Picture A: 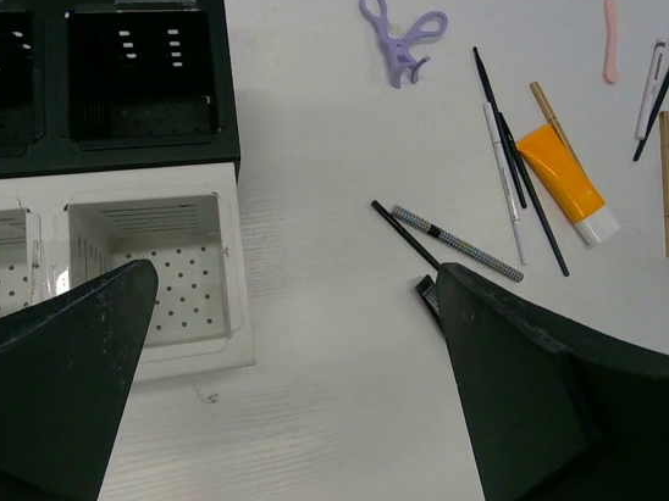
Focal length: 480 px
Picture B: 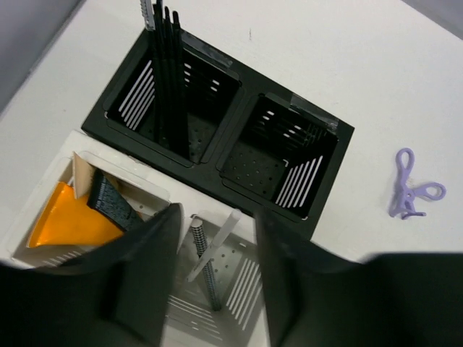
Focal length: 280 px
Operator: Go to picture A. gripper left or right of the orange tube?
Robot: left
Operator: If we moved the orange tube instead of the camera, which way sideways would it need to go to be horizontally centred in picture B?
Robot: right
